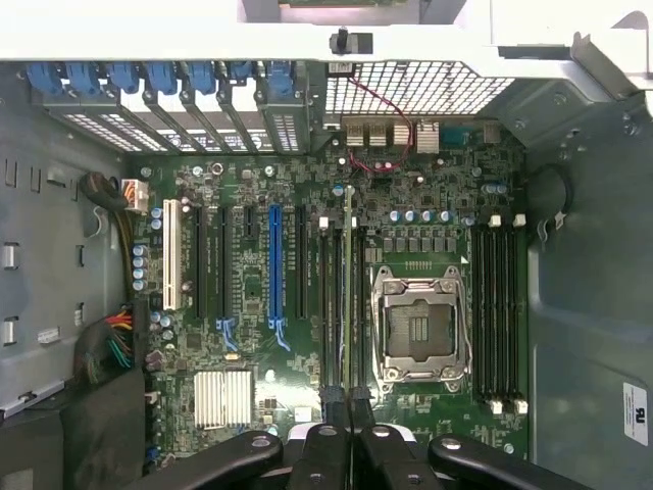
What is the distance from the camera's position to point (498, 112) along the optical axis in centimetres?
28.1

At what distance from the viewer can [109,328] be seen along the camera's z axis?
273mm

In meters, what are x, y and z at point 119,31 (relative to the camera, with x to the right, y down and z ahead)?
(-0.091, -0.097, 0.177)

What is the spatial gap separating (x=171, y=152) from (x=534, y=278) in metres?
0.312

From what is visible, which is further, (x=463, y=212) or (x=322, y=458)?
(x=463, y=212)

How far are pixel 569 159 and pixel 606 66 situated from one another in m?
0.095

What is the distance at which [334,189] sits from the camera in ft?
1.053

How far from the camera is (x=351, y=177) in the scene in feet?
1.082

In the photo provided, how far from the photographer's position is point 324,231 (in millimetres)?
323

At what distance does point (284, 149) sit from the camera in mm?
314

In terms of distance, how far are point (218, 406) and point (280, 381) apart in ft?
0.168

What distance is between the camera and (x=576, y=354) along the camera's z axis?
273mm

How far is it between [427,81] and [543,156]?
0.421 feet

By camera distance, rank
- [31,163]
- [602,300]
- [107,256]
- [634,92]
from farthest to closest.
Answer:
[107,256]
[602,300]
[31,163]
[634,92]

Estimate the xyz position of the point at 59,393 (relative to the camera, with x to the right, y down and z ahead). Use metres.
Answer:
(-0.155, 0.084, 0.232)

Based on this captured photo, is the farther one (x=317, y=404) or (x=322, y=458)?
(x=317, y=404)

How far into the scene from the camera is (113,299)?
12.03 inches
